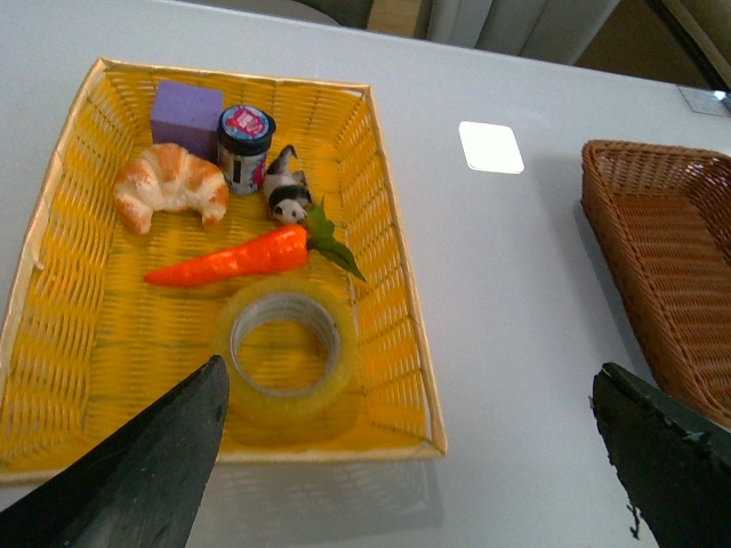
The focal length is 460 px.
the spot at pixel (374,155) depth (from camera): 45.1cm
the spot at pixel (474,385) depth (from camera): 41.4cm
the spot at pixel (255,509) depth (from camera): 32.4cm
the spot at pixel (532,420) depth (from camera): 40.9cm
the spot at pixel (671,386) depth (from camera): 42.6cm
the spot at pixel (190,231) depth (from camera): 42.1cm
